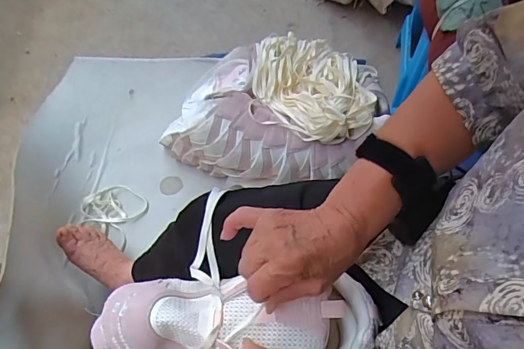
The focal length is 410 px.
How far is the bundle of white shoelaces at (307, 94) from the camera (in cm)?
80.3
